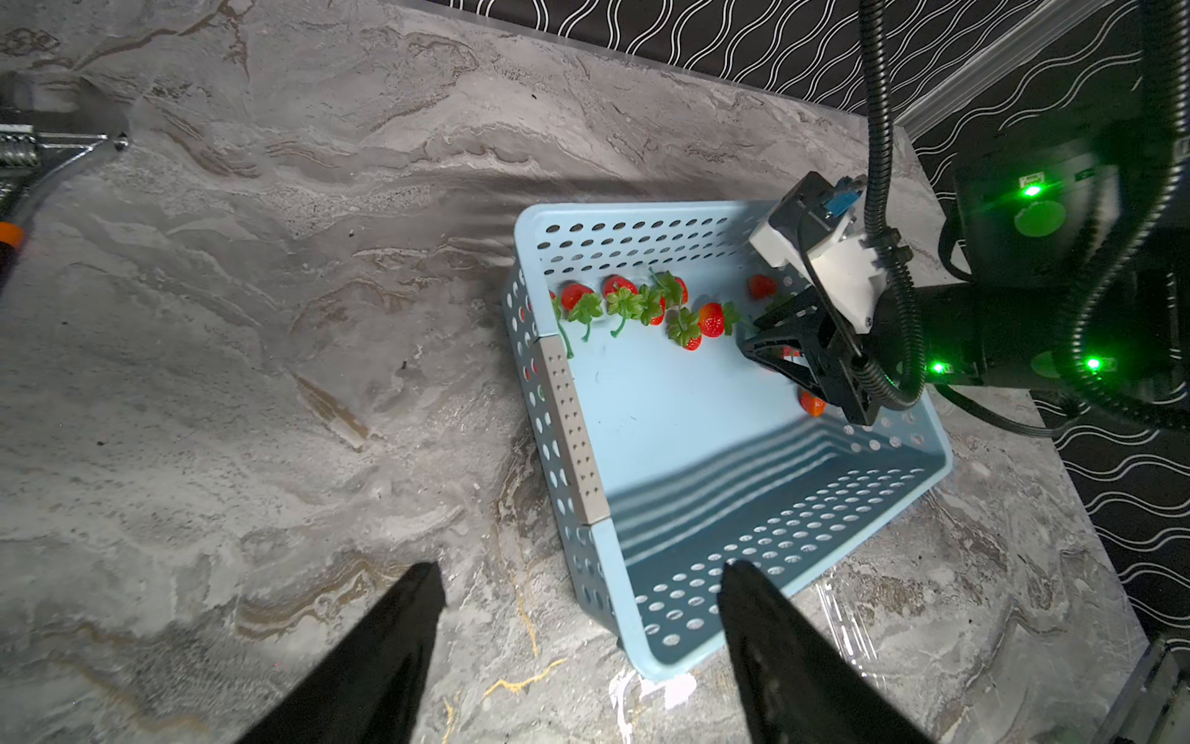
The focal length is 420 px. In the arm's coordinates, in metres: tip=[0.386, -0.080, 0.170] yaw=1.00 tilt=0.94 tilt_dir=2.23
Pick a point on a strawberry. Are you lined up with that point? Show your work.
Strawberry: at (762, 285)
Where the gripper would land if lowered vertically: (466, 559)
Error right in the image ≈ 0.244 m
Error up in the image ≈ 0.215 m
Image right, in the arm's axes = (cos(yaw), sin(yaw)) = (cos(1.00), sin(1.00)) = (0.540, 0.841)
Image up, in the arm's axes = (-sin(yaw), cos(yaw)) = (-0.841, 0.540)
Move = error right × image right + error up × image up = 0.244 × (0.540, 0.841) + 0.215 × (-0.841, 0.540) = (-0.049, 0.321) m
Target = tip + move = (0.386, -0.080) + (-0.049, 0.321) = (0.337, 0.241) m
Distance to move = √((-0.049)² + 0.321²) = 0.325 m
Lined up (within 0.02 m)? 0.325 ≥ 0.02, so no
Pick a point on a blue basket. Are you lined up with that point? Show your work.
Blue basket: at (696, 473)
Where the gripper would land if lowered vertically: (466, 559)
Error right in the image ≈ 0.161 m
Error up in the image ≈ 0.052 m
Image right, in the arm's axes = (cos(yaw), sin(yaw)) = (cos(1.00), sin(1.00)) = (0.540, 0.841)
Image up, in the arm's axes = (-sin(yaw), cos(yaw)) = (-0.841, 0.540)
Move = error right × image right + error up × image up = 0.161 × (0.540, 0.841) + 0.052 × (-0.841, 0.540) = (0.043, 0.163) m
Target = tip + move = (0.386, -0.080) + (0.043, 0.163) = (0.429, 0.083) m
Distance to move = √(0.043² + 0.163²) = 0.169 m
Lined up (within 0.02 m)? 0.169 ≥ 0.02, so no
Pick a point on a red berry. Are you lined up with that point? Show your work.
Red berry: at (713, 327)
Where the gripper would land if lowered vertically: (466, 559)
Error right in the image ≈ 0.179 m
Error up in the image ≈ 0.161 m
Image right, in the arm's axes = (cos(yaw), sin(yaw)) = (cos(1.00), sin(1.00)) = (0.540, 0.841)
Image up, in the arm's axes = (-sin(yaw), cos(yaw)) = (-0.841, 0.540)
Move = error right × image right + error up × image up = 0.179 × (0.540, 0.841) + 0.161 × (-0.841, 0.540) = (-0.039, 0.237) m
Target = tip + move = (0.386, -0.080) + (-0.039, 0.237) = (0.347, 0.157) m
Distance to move = √((-0.039)² + 0.237²) = 0.240 m
Lined up (within 0.02 m)? 0.240 ≥ 0.02, so no
